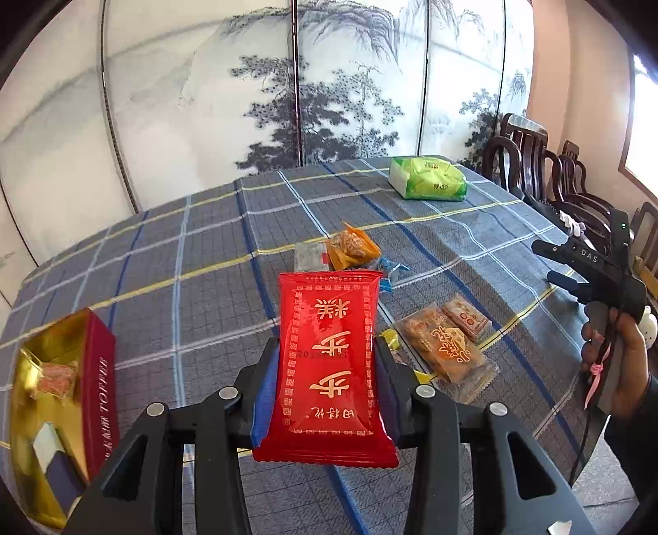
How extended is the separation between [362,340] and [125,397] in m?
0.24

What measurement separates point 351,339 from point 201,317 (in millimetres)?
195

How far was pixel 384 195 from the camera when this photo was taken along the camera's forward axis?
0.44m

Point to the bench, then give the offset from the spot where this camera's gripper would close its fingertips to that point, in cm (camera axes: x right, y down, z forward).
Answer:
(206, 255), offset (-16.5, -6.7, 18.7)

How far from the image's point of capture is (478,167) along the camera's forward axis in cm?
102.4

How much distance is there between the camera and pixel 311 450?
83mm

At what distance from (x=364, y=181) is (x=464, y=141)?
2.617ft

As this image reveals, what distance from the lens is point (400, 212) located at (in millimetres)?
389

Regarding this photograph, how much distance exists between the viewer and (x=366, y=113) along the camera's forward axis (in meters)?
0.66

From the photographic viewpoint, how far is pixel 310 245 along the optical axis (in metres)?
0.28

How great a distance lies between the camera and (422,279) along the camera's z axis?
0.921 feet

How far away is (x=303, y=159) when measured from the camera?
67.4cm

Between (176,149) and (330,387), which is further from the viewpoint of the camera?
(176,149)

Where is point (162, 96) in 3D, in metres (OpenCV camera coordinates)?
(-0.400, -0.443, 0.391)

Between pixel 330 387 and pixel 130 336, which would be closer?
pixel 330 387

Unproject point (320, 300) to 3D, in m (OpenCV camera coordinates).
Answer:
(-0.004, 0.011, 0.129)

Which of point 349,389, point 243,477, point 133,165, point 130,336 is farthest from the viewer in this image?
point 133,165

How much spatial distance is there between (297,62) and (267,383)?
70.7cm

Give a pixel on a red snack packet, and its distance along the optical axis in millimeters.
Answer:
[329,362], 103 millimeters
